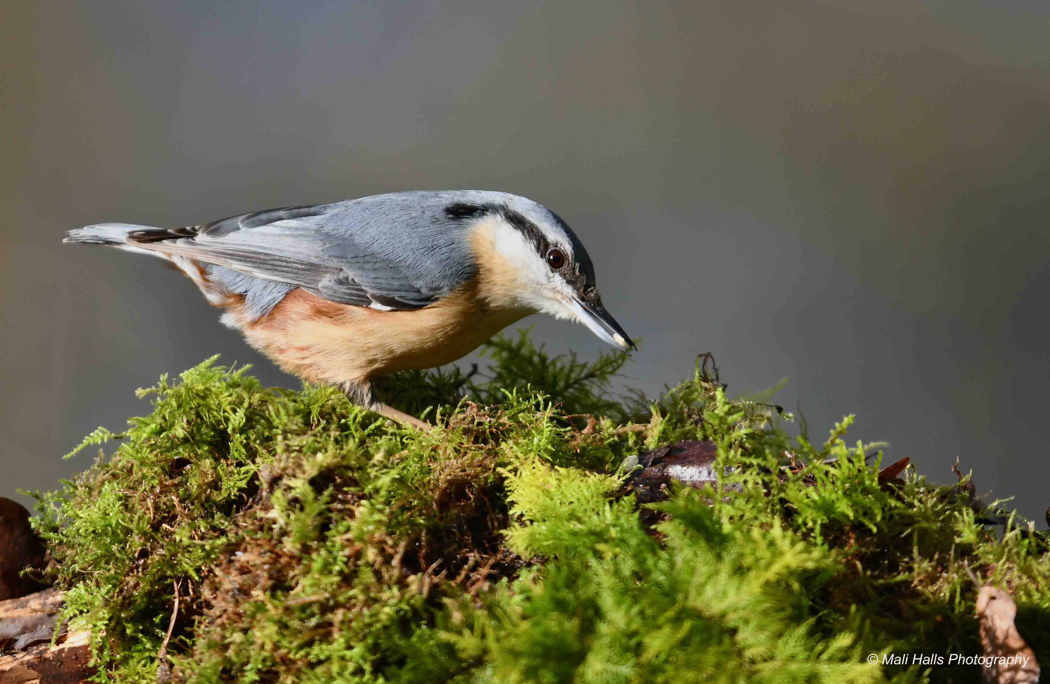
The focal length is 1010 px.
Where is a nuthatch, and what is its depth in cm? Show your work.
Pixel: (379, 279)
Edge pixels: (64, 241), (593, 283)
Span in pixels = sqrt((593 - 64)^2 + (283 - 241)^2) = 531 px
Actual span ≈ 12.2 cm
Distance from the camera = focal length * actual span / span in pixels = 1010 * 12.2 / 531 = 23.2 cm
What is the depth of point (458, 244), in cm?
23.1
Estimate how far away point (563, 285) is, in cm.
22.4
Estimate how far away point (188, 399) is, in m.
0.195
